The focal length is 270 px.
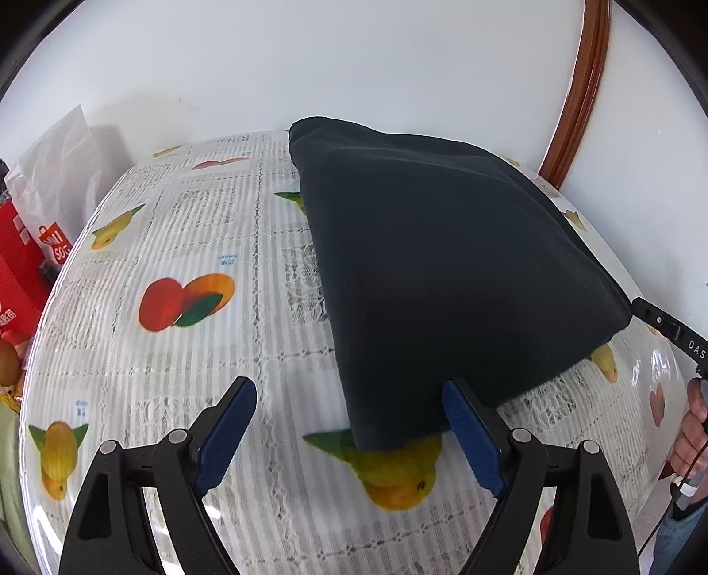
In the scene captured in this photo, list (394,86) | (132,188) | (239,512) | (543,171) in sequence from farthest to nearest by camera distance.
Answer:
(543,171)
(394,86)
(132,188)
(239,512)

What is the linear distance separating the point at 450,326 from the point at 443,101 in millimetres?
538

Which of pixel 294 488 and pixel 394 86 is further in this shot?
pixel 394 86

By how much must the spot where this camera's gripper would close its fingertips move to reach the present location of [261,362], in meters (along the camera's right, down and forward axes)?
(-0.054, -0.001, 0.026)

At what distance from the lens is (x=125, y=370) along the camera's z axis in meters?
0.136

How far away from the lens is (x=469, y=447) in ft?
0.260

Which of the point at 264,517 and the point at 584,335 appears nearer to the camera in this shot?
the point at 264,517

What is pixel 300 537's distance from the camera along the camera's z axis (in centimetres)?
9.7

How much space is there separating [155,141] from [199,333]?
1.503 ft

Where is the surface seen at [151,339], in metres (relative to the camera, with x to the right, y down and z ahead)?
(-0.141, 0.023, 0.154)

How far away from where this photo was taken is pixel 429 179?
0.614 ft

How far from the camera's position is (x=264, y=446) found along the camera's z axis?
0.414 ft

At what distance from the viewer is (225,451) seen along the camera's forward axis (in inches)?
2.93

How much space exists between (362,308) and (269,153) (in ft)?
1.099

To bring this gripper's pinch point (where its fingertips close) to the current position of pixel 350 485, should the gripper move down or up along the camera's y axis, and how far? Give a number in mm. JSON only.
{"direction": "down", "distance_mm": 57}

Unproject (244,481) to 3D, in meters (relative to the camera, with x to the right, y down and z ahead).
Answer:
(-0.054, 0.090, 0.112)

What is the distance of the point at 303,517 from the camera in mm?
104

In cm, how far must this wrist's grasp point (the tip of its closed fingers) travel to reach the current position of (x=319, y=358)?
3.8

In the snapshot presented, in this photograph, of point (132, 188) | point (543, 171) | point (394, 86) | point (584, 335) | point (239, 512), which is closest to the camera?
point (239, 512)

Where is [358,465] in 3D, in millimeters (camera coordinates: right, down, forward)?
(4, 83, 126)

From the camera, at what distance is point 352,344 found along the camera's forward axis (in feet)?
0.397

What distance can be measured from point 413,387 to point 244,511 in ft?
0.351

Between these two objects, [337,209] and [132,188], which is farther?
[132,188]

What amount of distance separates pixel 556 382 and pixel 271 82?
56.0 cm

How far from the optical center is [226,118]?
0.364 metres

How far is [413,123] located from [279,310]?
1.625 ft

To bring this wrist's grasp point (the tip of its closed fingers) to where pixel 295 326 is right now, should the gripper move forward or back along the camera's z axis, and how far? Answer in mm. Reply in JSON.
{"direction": "forward", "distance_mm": 45}
